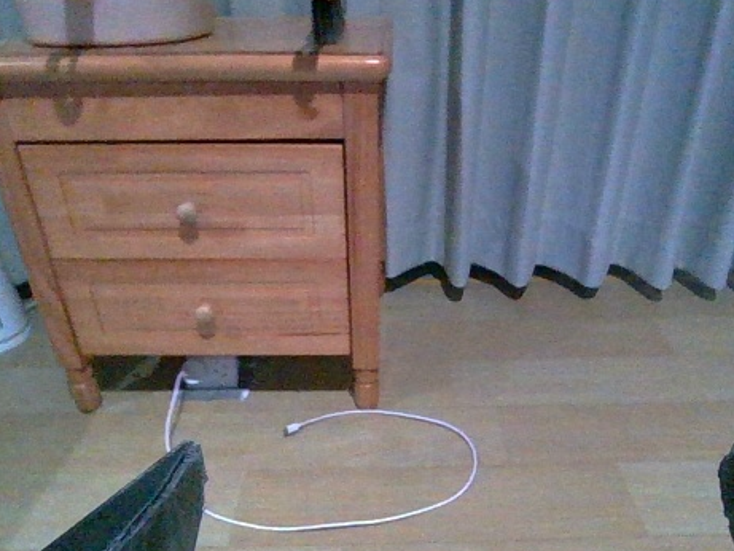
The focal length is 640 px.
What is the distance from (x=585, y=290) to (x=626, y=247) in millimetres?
120

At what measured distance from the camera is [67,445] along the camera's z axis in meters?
0.900

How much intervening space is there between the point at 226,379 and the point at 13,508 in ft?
1.094

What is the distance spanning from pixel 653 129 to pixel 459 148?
0.316 meters

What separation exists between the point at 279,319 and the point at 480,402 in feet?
1.107

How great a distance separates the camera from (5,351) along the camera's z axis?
1126 mm

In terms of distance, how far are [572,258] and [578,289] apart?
0.377 feet

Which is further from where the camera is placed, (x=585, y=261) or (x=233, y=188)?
(x=585, y=261)

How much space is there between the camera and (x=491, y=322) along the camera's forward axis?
45.75 inches

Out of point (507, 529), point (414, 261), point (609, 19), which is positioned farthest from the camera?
point (414, 261)

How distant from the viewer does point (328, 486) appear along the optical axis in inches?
32.04

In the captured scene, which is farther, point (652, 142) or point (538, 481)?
point (652, 142)

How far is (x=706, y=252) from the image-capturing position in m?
1.097

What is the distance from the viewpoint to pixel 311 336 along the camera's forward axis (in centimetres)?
88.3

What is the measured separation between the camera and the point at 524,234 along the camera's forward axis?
108.6cm

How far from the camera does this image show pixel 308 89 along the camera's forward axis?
29.15 inches

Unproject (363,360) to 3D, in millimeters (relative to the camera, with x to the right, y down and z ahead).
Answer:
(-4, 121, 895)

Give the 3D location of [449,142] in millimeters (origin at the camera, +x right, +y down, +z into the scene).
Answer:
(138, -218, 1058)

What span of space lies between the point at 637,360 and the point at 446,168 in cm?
46.3

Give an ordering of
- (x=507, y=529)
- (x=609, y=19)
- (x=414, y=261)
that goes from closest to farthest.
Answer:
(x=507, y=529)
(x=609, y=19)
(x=414, y=261)

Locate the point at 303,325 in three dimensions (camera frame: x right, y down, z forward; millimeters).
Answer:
(-86, 70, 875)

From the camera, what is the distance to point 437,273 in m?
1.337

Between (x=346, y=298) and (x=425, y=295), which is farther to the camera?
(x=425, y=295)
